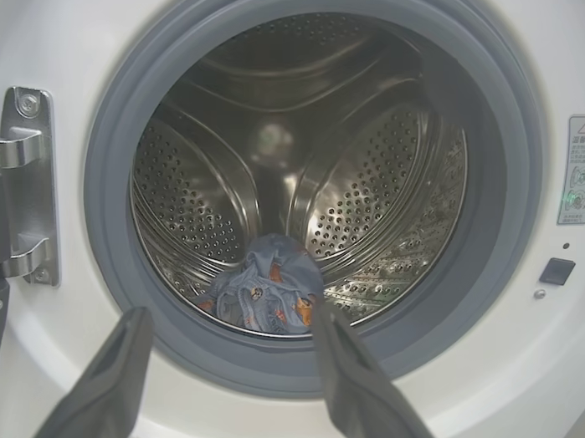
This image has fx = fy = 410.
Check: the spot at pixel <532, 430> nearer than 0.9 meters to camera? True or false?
true
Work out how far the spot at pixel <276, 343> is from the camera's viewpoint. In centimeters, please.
around 39.4 centimeters
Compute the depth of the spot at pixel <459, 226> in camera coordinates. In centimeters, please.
around 36.0 centimeters
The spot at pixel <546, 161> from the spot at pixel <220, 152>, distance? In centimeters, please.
around 38.9 centimeters
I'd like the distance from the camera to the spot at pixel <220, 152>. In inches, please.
around 22.3 inches
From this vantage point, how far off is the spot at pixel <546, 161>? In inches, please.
around 11.5 inches
